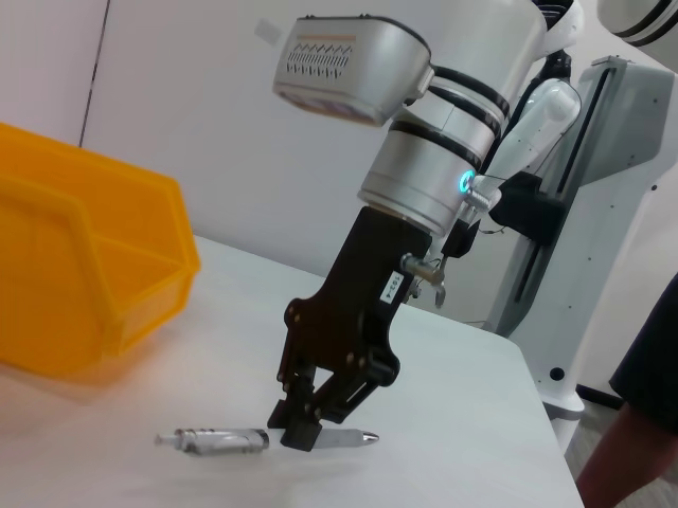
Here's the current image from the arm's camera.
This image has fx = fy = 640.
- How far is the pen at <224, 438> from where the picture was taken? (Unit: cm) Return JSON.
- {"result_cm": 36.9}
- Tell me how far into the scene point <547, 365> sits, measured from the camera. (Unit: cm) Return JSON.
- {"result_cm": 199.4}
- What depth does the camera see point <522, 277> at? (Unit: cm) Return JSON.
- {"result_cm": 200.6}
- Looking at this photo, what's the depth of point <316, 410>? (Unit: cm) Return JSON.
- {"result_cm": 37.5}
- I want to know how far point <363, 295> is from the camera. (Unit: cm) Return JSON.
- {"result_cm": 35.9}
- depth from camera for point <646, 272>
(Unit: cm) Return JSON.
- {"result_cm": 266.3}
